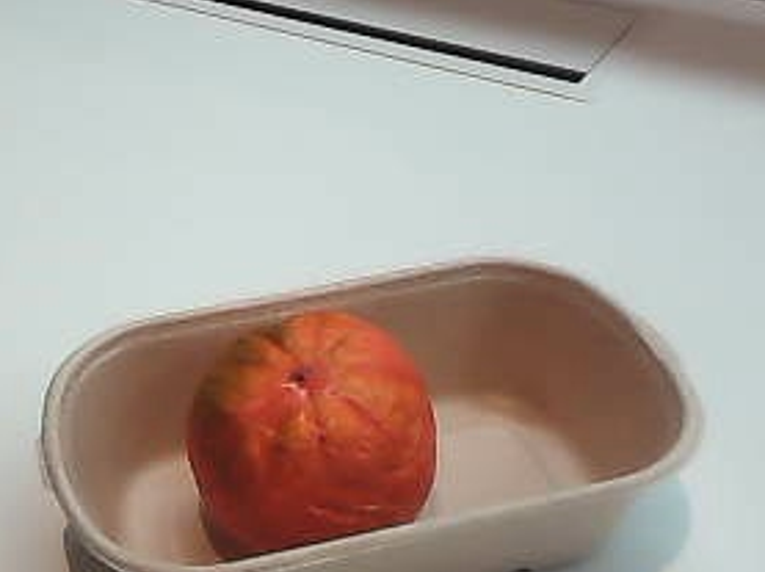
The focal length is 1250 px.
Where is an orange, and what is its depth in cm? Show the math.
Location: (310, 432)
Opposite edges: (185, 455), (431, 401)
Size in pixels = sqrt((431 - 185)^2 + (455 - 401)^2) = 252 px
Actual size: about 7.3 cm
Distance = focal length * actual size / size in pixels = 1250 * 7.3 / 252 = 36.2 cm
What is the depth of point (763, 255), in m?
0.504
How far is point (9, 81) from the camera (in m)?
0.667
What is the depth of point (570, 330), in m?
0.416
